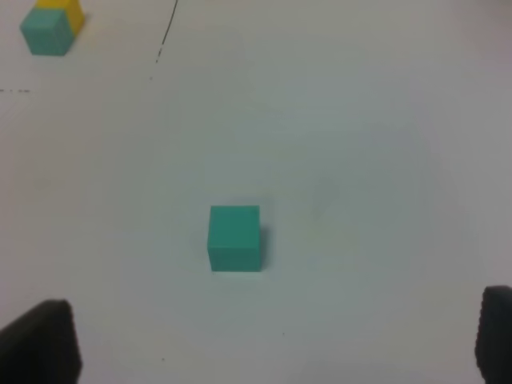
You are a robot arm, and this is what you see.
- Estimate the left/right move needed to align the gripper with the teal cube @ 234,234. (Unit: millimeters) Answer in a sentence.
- Measured sideways from the fingers, the position of the teal cube @ 234,234 is 14 mm left.
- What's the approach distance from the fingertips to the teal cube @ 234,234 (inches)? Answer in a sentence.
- The forward distance from the fingertips along the tool axis to the teal cube @ 234,234 is 9.4 in.
